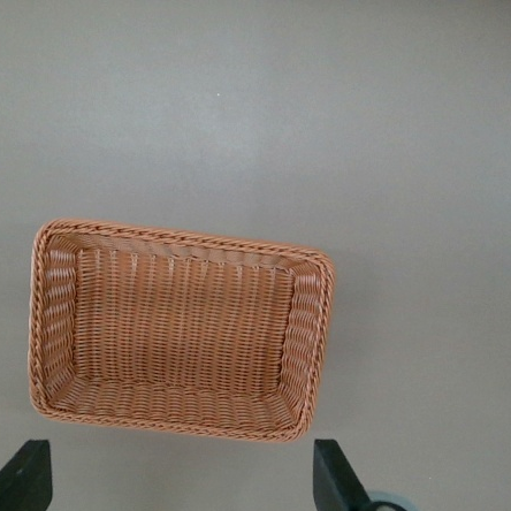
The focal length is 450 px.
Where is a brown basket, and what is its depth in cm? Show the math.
Pixel: (175, 238)
Edge pixels: (30, 316), (324, 346)
Size in pixels = √((324 - 30)² + (346 - 316)²) = 296 px
Real size ≈ 34.2 cm
Depth = focal length · real size / size in pixels = 450 · 34.2 / 296 = 52.0 cm
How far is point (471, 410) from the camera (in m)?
0.613
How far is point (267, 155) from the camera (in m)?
0.538
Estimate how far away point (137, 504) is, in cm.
61.8
